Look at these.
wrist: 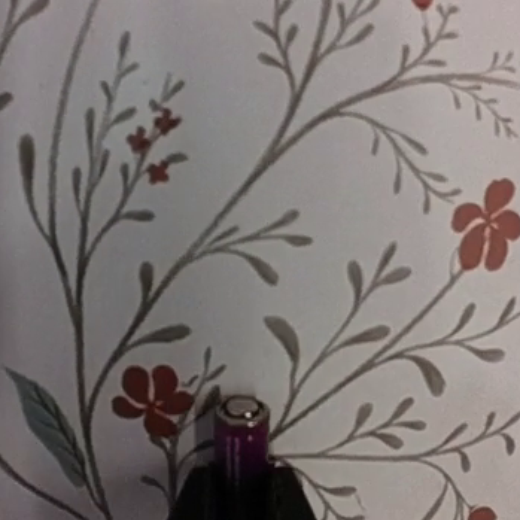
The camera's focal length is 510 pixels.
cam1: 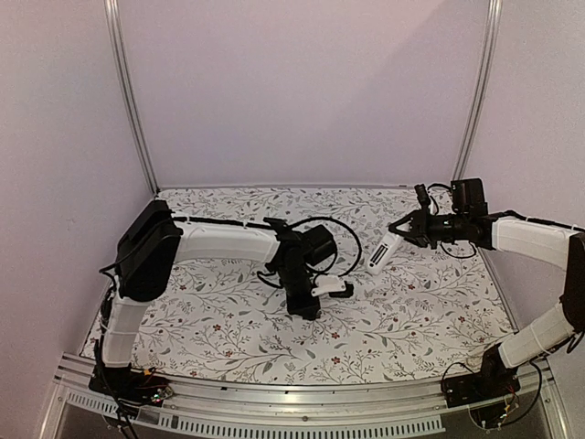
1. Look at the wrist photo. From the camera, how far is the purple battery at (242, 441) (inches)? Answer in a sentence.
The camera depth at the purple battery at (242, 441) is 3.5 in.
